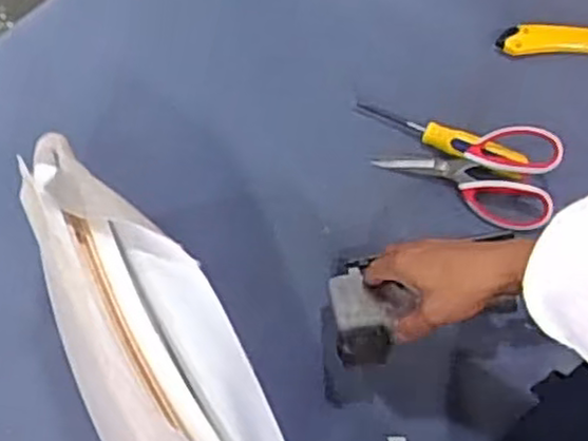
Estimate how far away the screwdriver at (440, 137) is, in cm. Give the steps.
Opposite edges: (359, 112), (528, 156)
True size parallel to the image plane ≈ 19.2 cm
Size in pixels = √((528 - 359)² + (156 - 112)²) = 175 px
Focal length ≈ 740 px
Distance from the camera = focal length × true size / size in pixels = 740 × 19.2 / 175 = 81.2 cm
